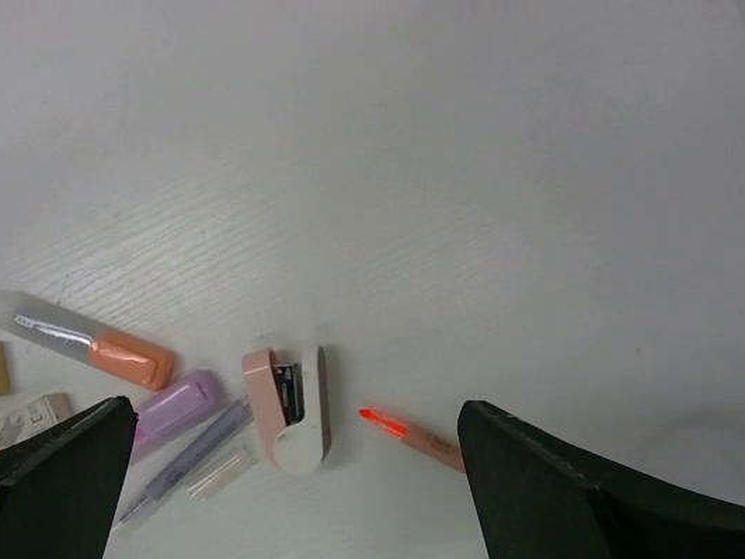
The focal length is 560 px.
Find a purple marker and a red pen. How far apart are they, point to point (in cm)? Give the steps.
Purple marker: pixel (192, 396), depth ≈ 29.7 cm
Red pen: pixel (414, 436), depth ≈ 28.3 cm
Offset across the image ≈ 11.7 cm
Depth offset = 29.7 - 28.3 = 1.4 cm
Distance = sqrt(offset across the image^2 + depth offset^2) = sqrt(11.7^2 + 1.4^2) = 11.8 cm
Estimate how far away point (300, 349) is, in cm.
30.0
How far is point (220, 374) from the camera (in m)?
0.31
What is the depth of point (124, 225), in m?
0.32
